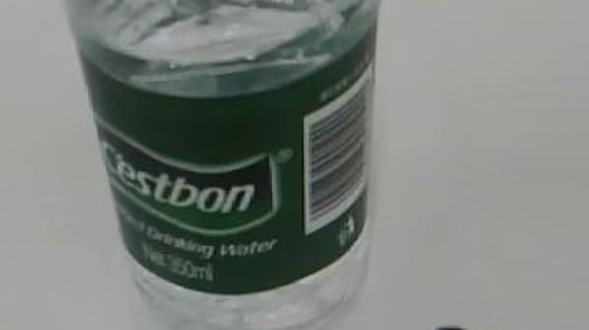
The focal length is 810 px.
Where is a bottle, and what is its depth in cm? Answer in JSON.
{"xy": [223, 103], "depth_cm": 12.9}
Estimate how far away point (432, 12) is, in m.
0.279
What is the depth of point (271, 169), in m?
0.137
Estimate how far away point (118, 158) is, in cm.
15.5
